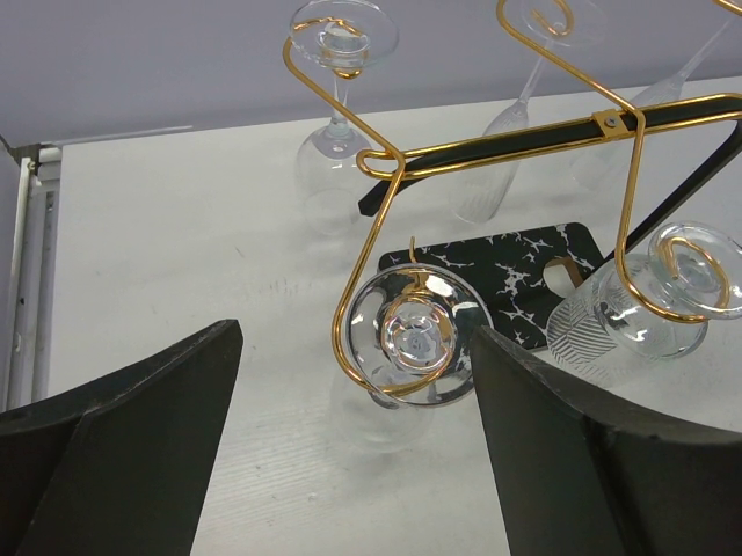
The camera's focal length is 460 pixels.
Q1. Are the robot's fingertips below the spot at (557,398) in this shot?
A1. No.

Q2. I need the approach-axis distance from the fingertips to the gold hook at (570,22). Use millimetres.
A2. Looks like 256 mm.

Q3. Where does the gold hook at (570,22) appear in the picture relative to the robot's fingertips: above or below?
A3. The gold hook at (570,22) appears above the robot's fingertips in the picture.

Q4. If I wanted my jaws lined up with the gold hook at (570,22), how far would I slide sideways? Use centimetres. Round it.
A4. For the gold hook at (570,22): 14 cm right.

